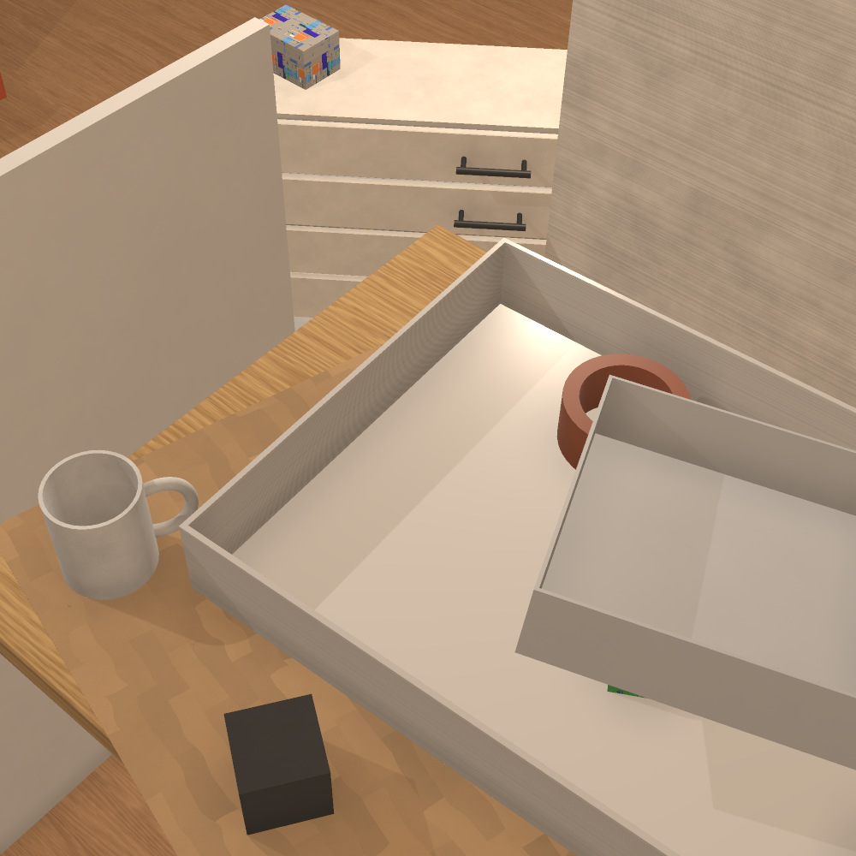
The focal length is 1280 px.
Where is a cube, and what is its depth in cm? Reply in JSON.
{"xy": [280, 763], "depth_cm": 80.1}
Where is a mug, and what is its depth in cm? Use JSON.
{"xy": [114, 543], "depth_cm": 90.5}
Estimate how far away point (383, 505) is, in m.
1.009
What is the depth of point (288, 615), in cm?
87.8
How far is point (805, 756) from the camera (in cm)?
87.0
